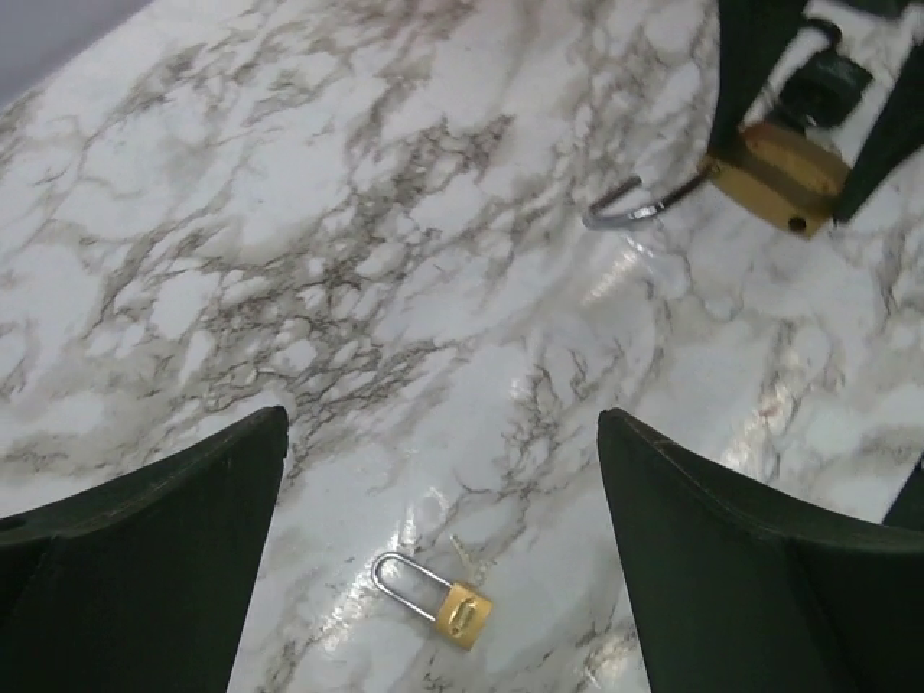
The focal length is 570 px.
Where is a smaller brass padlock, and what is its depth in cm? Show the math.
Pixel: (459, 620)
Edge pixels: (375, 563), (482, 627)
Size in pixels = √((482 − 375)² + (627 − 563)²) = 125 px
Actual size ≈ 7.5 cm
Distance = focal length × actual size ÷ size in pixels = 570 × 7.5 ÷ 125 = 34.2 cm
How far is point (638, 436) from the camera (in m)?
0.12
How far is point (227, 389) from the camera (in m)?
0.39
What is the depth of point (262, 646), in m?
0.33
